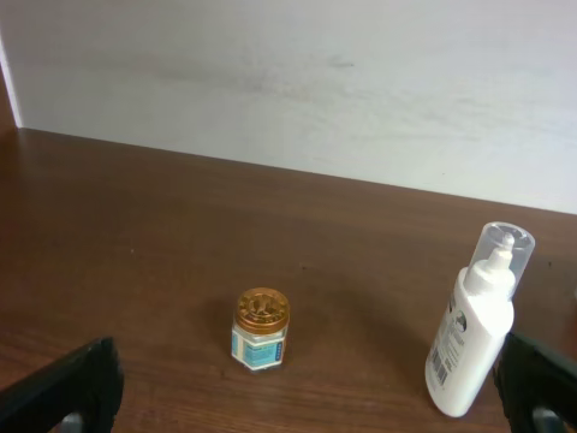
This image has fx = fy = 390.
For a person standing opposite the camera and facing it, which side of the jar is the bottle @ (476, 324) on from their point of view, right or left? Left
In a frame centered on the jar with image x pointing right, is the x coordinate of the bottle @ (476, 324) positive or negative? Positive
